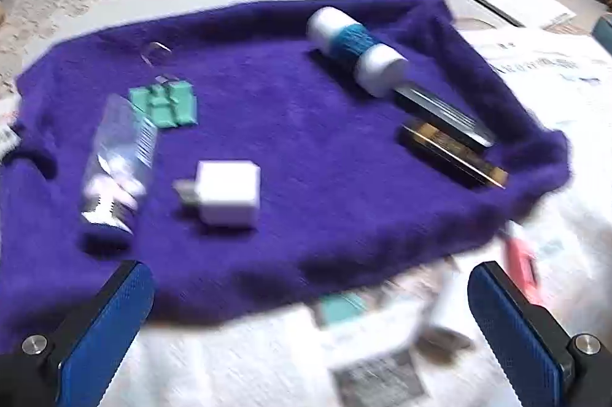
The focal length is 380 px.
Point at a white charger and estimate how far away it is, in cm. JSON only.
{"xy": [223, 193], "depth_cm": 18.0}
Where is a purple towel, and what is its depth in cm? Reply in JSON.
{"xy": [352, 210], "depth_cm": 21.0}
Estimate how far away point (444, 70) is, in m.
0.298
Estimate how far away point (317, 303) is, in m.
0.179
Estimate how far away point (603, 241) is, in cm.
21.1
